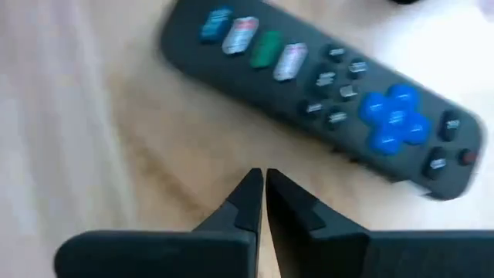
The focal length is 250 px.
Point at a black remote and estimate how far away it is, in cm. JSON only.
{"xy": [324, 100], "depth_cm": 10.3}
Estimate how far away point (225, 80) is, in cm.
10.3
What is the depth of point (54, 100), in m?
0.107
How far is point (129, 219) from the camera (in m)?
0.109
